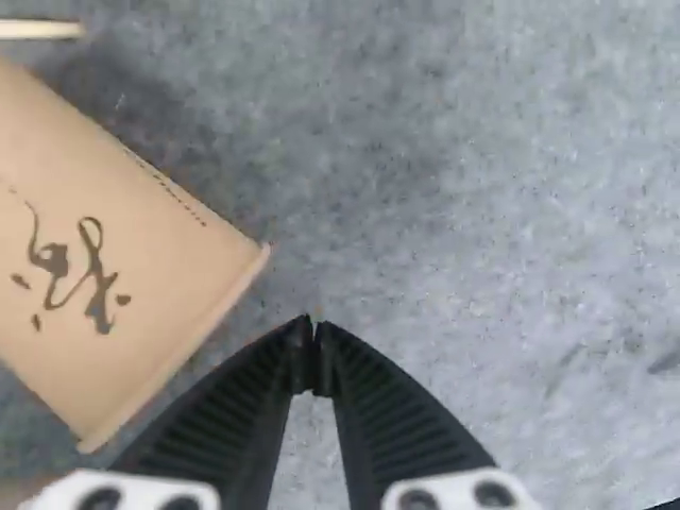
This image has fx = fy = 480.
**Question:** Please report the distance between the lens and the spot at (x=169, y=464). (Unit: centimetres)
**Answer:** 8.0

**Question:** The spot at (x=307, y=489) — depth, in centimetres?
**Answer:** 20.0

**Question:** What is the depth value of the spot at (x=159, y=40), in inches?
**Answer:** 6.3

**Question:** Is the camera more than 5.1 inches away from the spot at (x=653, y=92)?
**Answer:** Yes

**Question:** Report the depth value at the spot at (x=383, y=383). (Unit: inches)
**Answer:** 4.2

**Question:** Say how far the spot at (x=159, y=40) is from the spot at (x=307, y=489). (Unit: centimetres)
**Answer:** 17.8

